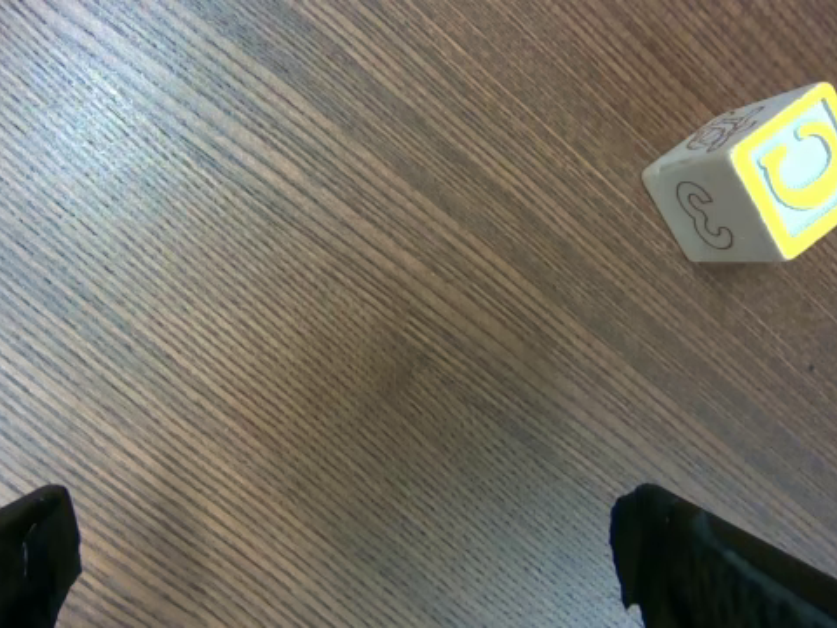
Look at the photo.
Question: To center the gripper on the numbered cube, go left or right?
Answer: right

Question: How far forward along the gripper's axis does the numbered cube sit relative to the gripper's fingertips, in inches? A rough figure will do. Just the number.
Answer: 2

